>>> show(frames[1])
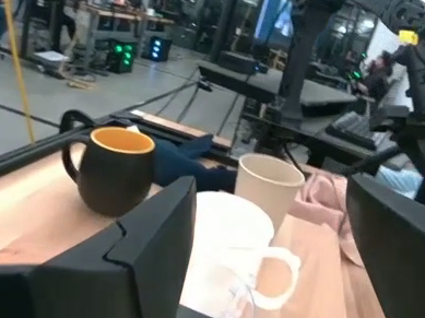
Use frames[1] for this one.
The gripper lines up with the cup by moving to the left.
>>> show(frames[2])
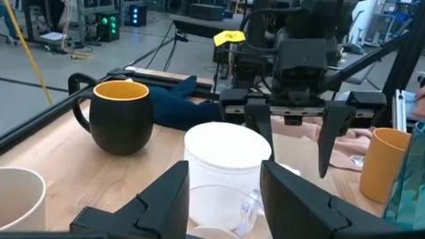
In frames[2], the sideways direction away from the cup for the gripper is left.
